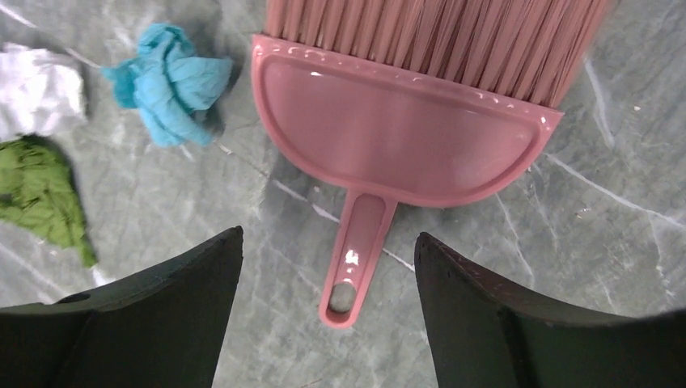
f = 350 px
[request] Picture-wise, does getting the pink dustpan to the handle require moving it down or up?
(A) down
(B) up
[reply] (A)
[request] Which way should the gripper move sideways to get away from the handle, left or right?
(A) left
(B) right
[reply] (A)
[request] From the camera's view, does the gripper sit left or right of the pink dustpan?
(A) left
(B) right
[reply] (A)
